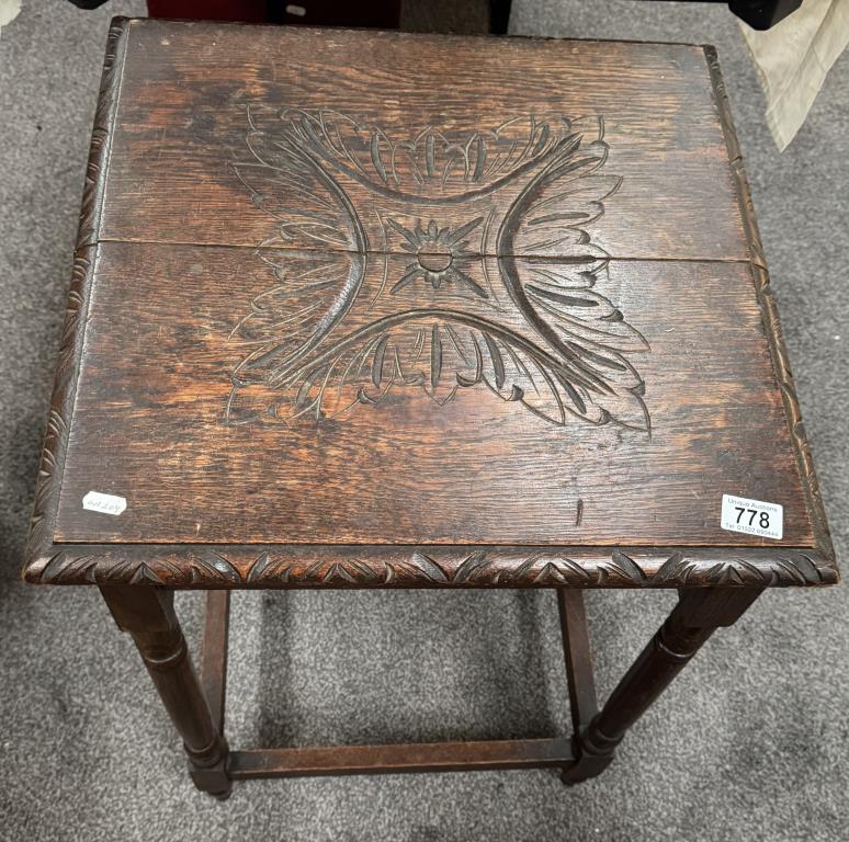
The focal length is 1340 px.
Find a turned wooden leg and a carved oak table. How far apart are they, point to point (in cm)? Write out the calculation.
Turned wooden leg: at (173, 678), depth ≈ 99.0 cm
Carved oak table: at (419, 354), depth ≈ 92.7 cm
Offset across the image ≈ 29.9 cm
Depth offset = 99.0 - 92.7 = 6.3 cm
Distance = sqrt(offset across the image^2 + depth offset^2) = sqrt(29.9^2 + 6.3^2) = 30.6 cm
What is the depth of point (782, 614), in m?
1.303
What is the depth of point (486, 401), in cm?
91.4
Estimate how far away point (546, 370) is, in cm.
92.8
